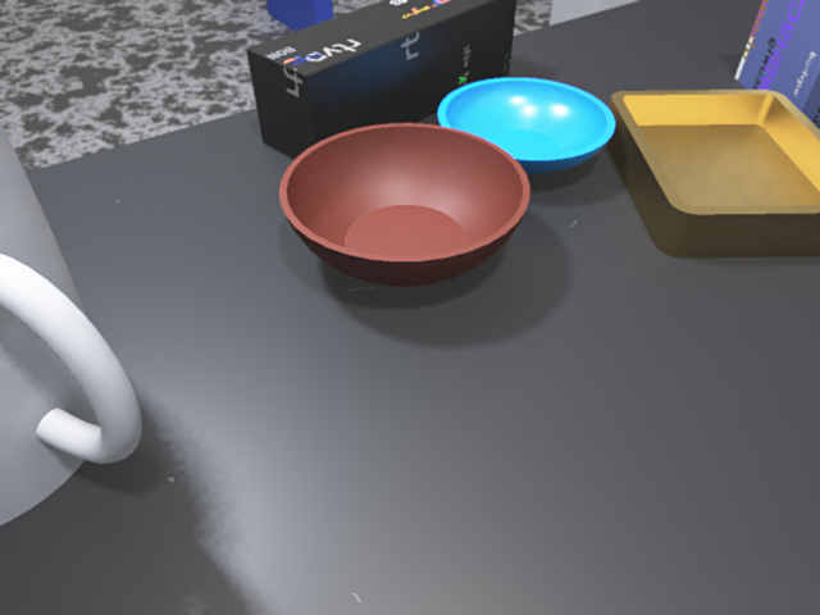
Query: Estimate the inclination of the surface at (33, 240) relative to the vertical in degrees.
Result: 1
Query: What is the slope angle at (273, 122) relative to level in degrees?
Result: 90
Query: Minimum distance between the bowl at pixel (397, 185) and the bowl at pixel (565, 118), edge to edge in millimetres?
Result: 7
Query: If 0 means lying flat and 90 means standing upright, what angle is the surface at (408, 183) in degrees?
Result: 43
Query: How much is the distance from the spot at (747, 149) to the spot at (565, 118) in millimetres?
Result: 98
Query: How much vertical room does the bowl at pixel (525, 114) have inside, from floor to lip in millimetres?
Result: 20
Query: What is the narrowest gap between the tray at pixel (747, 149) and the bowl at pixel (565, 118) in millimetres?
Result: 4
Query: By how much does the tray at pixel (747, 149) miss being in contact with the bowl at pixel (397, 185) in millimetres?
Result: 63
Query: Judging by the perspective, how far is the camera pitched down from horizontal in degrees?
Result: 44
